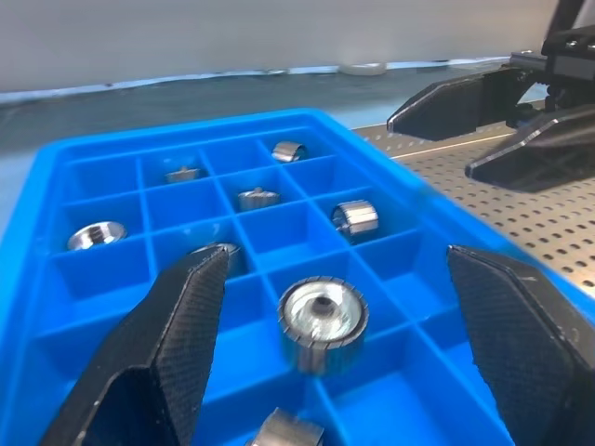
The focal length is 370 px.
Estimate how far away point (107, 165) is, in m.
0.29
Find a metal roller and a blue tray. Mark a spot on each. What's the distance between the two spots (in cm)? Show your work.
Metal roller: at (323, 313), depth ~ 15.3 cm
Blue tray: at (414, 389), depth ~ 17.3 cm
Offset across the image ~ 6.1 cm
Depth offset = 17.3 - 15.3 = 2.0 cm
Distance = sqrt(offset across the image**2 + depth offset**2) = sqrt(6.1**2 + 2.0**2) = 6.4 cm
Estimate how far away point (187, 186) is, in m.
0.27
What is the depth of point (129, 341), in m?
0.06
